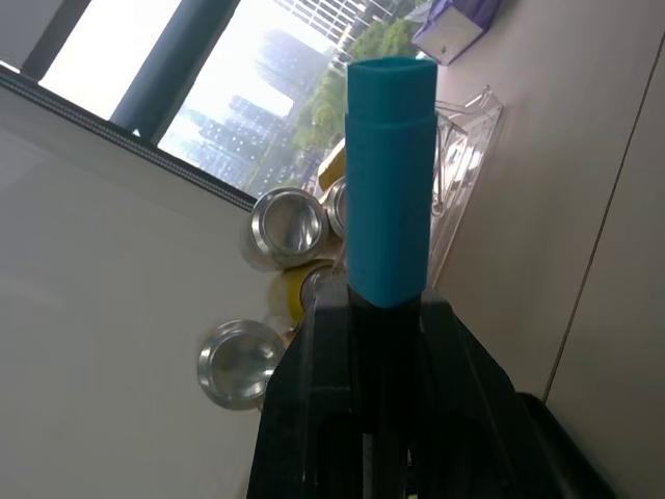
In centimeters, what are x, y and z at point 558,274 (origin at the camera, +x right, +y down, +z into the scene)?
(11.3, 1.2, 20.3)

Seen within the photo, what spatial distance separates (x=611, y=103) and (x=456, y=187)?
0.12 meters

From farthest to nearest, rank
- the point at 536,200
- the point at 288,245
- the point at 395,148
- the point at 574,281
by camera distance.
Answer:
1. the point at 288,245
2. the point at 536,200
3. the point at 574,281
4. the point at 395,148

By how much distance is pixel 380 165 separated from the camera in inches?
2.43

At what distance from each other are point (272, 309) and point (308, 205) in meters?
0.08

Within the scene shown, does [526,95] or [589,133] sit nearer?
[589,133]

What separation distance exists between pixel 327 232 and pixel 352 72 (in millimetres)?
251

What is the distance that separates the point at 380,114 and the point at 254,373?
0.24 m

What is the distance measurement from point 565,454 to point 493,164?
214mm

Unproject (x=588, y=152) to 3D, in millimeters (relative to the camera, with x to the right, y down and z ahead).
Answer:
(141, -55, 224)

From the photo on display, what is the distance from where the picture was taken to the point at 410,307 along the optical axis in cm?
7.0

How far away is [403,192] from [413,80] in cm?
1.7

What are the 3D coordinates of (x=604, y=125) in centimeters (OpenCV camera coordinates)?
(15.0, -6.9, 22.3)

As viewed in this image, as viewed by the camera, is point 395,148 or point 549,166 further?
point 549,166

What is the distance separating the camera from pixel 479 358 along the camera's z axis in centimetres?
6.6

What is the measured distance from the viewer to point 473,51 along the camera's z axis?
0.46 meters

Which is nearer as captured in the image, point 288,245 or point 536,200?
point 536,200

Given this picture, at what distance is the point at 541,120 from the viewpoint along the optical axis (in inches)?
10.93

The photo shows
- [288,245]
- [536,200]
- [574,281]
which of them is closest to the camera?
[574,281]

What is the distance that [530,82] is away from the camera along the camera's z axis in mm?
314

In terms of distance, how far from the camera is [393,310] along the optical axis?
0.07 m

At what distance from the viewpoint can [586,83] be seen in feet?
0.83

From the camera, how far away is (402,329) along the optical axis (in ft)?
0.23
